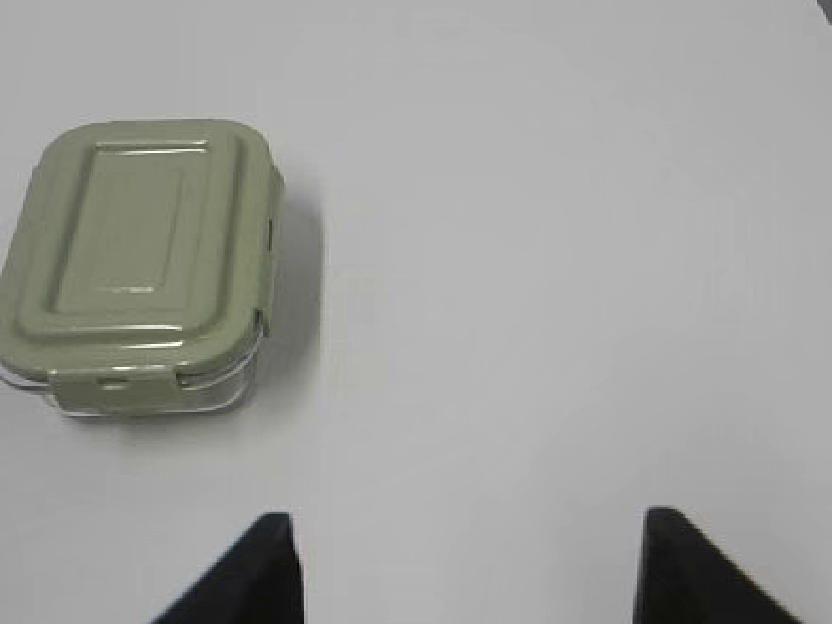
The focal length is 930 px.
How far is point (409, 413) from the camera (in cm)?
39.8
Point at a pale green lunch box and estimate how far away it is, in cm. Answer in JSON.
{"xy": [131, 309], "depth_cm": 34.6}
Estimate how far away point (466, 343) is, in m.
0.421
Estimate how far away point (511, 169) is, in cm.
48.7
